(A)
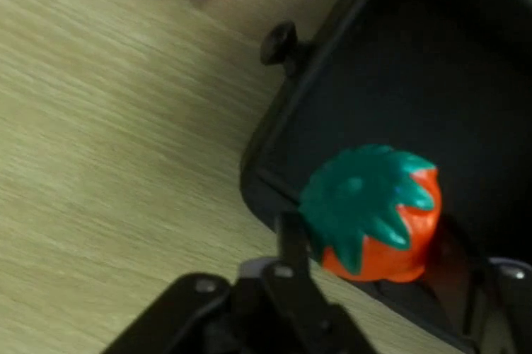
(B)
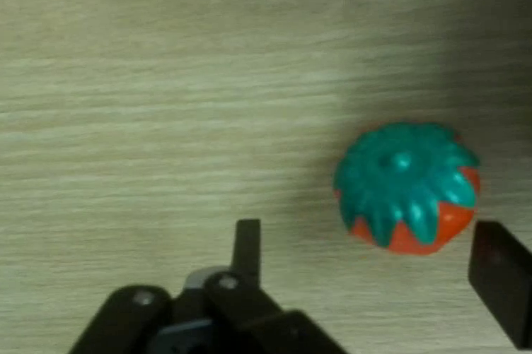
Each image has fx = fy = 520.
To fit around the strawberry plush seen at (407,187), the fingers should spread 4.7 centimeters.
